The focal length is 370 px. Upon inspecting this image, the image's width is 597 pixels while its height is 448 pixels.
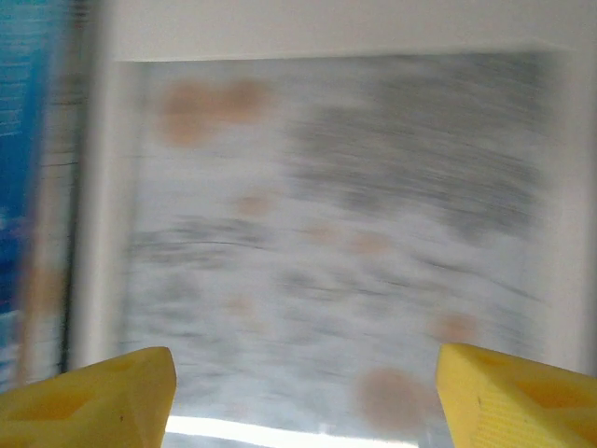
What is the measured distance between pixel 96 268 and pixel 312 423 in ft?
0.590

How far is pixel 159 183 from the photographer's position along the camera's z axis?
9.64 inches

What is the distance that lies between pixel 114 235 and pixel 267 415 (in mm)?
158

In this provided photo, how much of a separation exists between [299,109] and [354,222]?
7.7cm

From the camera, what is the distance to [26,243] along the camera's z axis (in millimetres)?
269

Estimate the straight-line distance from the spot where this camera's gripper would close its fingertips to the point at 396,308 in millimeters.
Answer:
127

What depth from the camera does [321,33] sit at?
22.0 cm

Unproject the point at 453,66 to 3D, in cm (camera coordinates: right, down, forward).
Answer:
(8.5, -8.8, 20.2)

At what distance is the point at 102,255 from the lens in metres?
0.255

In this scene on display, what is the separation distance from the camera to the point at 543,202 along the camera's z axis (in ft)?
0.625

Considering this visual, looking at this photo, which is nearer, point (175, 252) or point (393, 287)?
point (393, 287)

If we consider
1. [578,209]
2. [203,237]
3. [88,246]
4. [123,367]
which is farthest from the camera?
[88,246]

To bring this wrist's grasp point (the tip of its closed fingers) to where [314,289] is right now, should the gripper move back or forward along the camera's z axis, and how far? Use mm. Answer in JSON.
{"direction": "forward", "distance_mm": 126}

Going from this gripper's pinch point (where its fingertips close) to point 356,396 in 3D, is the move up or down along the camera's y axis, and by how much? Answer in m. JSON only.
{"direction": "down", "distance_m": 0.065}

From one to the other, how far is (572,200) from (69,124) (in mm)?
325

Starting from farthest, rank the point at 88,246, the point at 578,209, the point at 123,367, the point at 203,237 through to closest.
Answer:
the point at 88,246 > the point at 203,237 > the point at 578,209 > the point at 123,367

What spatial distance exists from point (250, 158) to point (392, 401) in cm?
16.8

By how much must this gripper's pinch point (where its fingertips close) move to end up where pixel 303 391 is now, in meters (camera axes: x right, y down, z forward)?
(0.000, 0.066, 0.126)

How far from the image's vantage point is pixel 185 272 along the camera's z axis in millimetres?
239

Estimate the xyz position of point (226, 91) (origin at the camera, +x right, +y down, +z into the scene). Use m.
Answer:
(-0.048, -0.085, 0.234)

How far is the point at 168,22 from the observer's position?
0.245 m

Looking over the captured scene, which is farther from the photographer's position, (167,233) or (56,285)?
(56,285)

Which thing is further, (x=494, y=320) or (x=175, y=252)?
(x=175, y=252)

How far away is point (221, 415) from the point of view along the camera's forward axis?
23.2 centimetres

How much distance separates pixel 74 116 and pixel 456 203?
0.875ft

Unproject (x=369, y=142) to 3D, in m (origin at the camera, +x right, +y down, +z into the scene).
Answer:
(0.040, -0.047, 0.212)

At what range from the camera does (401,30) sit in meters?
0.209
